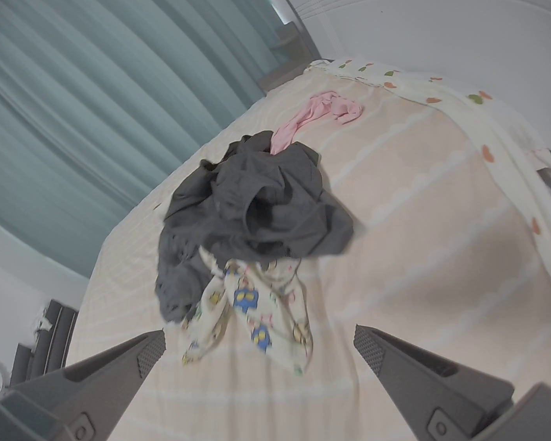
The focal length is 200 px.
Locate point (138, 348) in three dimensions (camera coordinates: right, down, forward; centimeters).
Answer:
(-5.4, 5.1, 6.0)

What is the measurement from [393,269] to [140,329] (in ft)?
2.008

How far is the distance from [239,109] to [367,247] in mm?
1339

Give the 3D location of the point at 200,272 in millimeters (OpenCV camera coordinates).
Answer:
(-131, 91, 333)

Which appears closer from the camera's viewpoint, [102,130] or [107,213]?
[102,130]

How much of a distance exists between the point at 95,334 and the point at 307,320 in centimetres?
93.1

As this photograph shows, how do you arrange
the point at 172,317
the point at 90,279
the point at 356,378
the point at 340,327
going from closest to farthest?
the point at 356,378, the point at 340,327, the point at 172,317, the point at 90,279

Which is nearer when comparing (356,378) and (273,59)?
(356,378)

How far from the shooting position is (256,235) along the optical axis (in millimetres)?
238

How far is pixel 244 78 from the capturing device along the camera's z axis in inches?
45.90

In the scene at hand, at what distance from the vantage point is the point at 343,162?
278 millimetres

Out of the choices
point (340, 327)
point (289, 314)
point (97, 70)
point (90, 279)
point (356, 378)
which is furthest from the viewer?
point (90, 279)

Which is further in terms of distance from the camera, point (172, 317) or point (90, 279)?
point (90, 279)

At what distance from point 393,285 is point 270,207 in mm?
172

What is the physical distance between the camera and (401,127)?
0.792ft

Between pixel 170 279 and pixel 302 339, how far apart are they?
248mm

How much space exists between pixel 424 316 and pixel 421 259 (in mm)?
64

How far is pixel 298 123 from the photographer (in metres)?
0.406

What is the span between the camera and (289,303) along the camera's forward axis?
0.281 meters

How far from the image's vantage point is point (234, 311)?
1.082ft

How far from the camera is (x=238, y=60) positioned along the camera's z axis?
1.086 m

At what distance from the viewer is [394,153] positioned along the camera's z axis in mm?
234

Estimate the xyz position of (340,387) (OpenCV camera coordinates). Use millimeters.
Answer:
(82, 193, 189)
